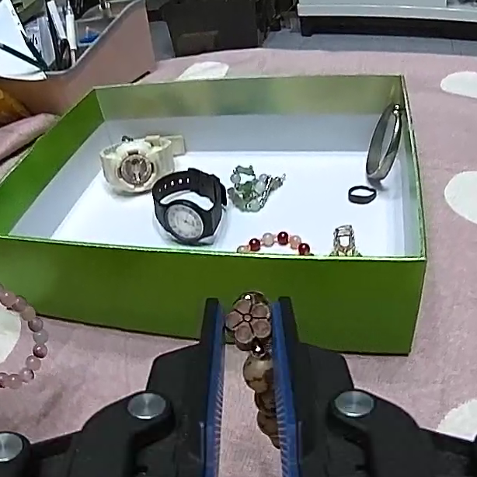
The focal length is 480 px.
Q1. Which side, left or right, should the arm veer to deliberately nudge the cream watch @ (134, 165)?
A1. left

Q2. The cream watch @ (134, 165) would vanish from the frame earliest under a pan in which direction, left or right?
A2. right

